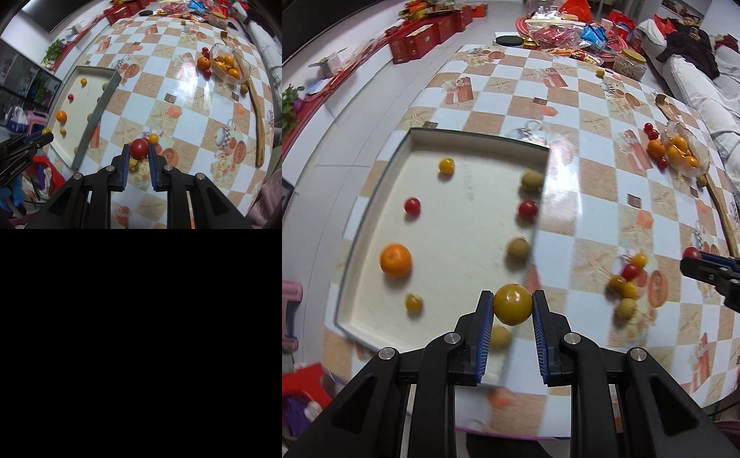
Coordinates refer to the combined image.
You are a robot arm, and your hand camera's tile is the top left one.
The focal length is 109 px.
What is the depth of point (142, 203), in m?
0.189
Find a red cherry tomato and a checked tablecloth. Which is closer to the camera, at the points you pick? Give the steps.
Red cherry tomato: at (139, 147), depth ~ 10.5 cm
Checked tablecloth: at (185, 123), depth ~ 21.0 cm
Comparison: 10.5 < 21.0
Closer: red cherry tomato
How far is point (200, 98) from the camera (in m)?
0.212
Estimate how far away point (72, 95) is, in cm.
31.1
